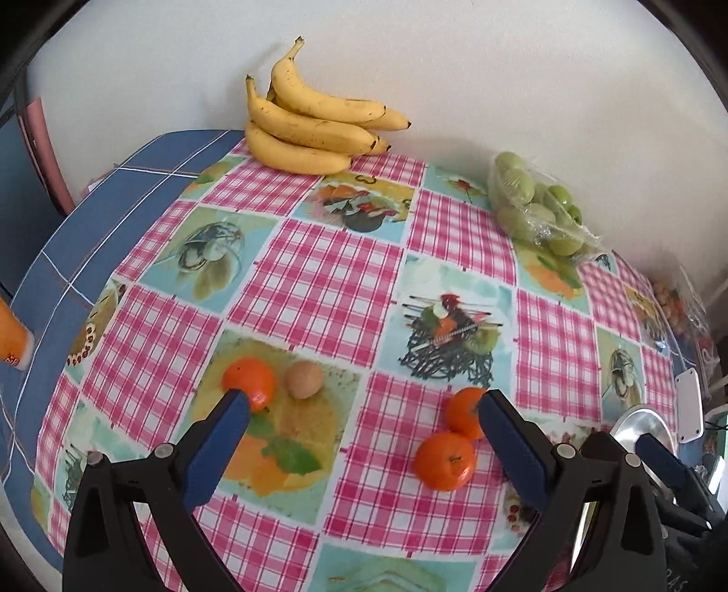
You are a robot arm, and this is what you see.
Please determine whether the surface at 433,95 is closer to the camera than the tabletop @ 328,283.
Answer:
Nope
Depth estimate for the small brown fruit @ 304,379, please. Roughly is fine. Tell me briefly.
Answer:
Close to 174 mm.
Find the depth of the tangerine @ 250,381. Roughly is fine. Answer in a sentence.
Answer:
Its depth is about 160 mm.
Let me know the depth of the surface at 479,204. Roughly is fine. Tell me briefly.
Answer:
Close to 334 mm.
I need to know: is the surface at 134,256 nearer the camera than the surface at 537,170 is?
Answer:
Yep
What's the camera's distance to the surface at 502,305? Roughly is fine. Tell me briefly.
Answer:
Roughly 248 mm.
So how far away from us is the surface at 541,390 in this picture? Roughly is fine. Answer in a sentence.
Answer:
It's roughly 207 mm from the lens.
